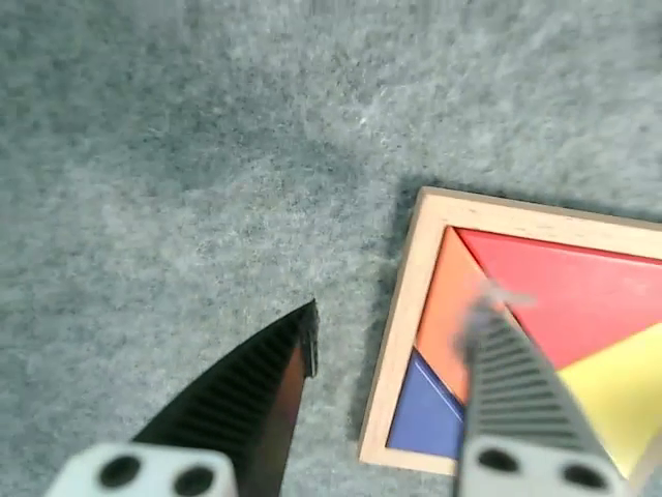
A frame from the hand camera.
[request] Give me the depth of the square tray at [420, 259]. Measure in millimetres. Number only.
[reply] 161
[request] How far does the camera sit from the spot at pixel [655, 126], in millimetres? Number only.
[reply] 148
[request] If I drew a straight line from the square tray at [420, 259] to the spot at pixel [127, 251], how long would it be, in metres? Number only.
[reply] 0.107
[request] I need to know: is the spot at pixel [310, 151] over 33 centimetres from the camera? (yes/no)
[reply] no
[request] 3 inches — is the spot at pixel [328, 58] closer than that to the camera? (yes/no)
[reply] no
